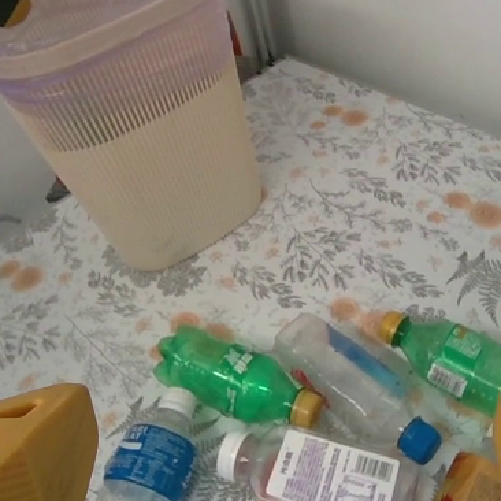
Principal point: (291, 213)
[request] Using the camera's axis convention (x right, y down, z forward), give the vector in cm that goes from the gripper's fingertips to the lime-labelled bottle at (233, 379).
[reply] (-5.0, 10.8, 36.8)
